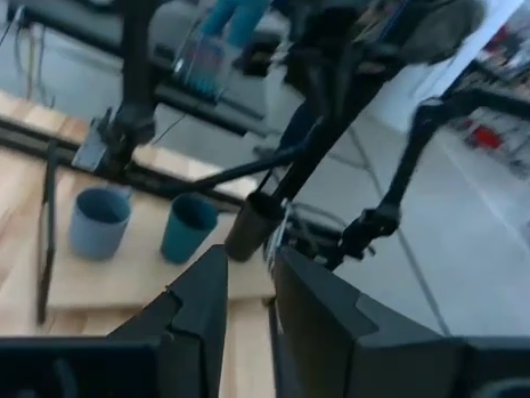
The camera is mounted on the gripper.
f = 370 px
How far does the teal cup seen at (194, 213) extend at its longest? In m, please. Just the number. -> 0.119
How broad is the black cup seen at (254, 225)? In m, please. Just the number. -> 0.065
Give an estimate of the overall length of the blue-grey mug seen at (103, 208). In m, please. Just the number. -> 0.115
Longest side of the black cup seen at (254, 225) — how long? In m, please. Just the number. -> 0.138
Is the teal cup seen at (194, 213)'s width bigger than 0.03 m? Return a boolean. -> True
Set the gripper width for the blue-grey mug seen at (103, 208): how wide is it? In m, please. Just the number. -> 0.077
